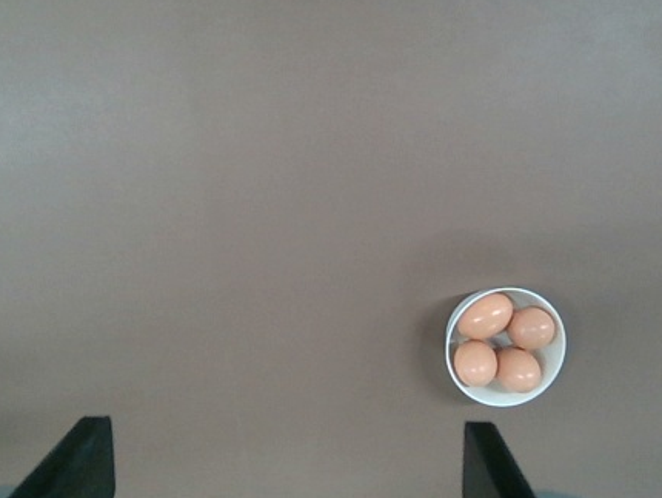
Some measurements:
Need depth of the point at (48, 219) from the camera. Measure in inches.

~22.9in

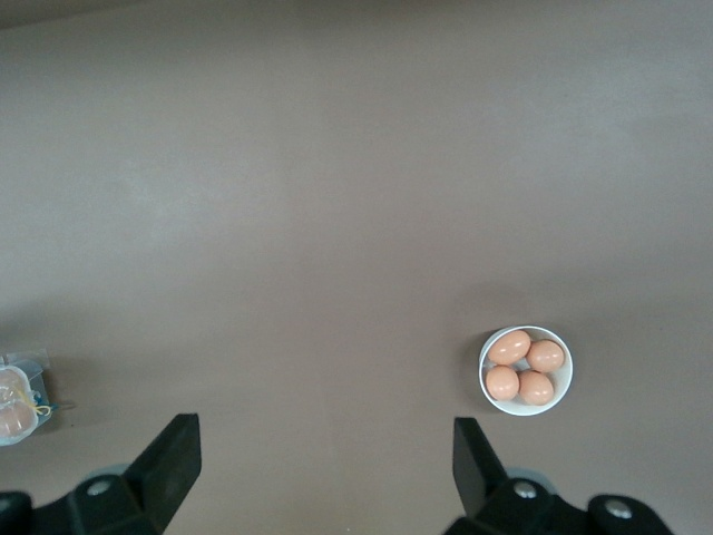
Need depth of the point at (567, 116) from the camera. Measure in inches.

~21.7in

